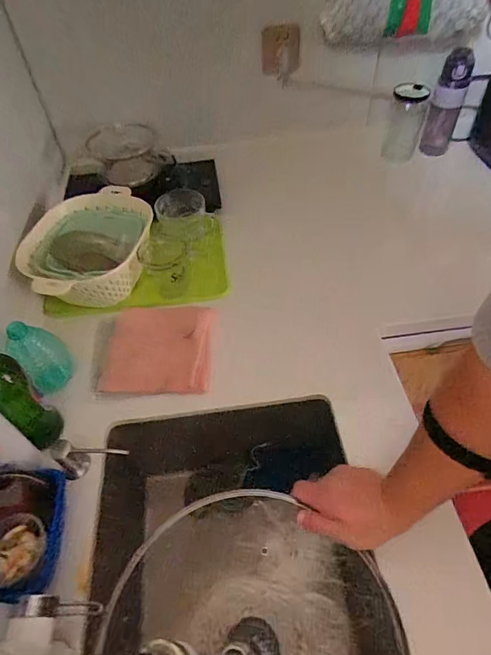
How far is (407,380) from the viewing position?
813mm

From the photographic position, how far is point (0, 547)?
0.467m

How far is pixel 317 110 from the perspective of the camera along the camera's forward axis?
984mm

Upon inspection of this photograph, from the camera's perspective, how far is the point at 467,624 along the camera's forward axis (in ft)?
1.950

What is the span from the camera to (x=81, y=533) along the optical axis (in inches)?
20.18

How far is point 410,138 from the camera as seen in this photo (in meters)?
1.089

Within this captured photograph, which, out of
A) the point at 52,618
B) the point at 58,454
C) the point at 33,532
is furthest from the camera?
the point at 58,454

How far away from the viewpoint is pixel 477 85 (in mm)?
1012

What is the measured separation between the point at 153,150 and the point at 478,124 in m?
0.883

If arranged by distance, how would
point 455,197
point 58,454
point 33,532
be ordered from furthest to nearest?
point 455,197 → point 58,454 → point 33,532

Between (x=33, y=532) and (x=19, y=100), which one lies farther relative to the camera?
(x=19, y=100)

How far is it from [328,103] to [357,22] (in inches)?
7.29

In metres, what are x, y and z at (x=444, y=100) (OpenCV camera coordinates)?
(0.508, -0.581, 1.026)

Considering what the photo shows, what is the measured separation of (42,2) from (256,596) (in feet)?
3.432

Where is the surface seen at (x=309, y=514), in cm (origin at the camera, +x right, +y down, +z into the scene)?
(7.9, 23.2, 49.8)

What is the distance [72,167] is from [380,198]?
2.972 feet

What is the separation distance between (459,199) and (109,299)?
1.128m

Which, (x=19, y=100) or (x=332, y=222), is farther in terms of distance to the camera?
(x=332, y=222)

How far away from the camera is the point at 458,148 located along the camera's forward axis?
1138 mm

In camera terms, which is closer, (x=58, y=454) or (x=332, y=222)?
(x=58, y=454)

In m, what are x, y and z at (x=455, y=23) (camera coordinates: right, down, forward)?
(0.464, -0.671, 0.887)

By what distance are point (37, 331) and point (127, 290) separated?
0.190 metres

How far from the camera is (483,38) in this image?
919 mm
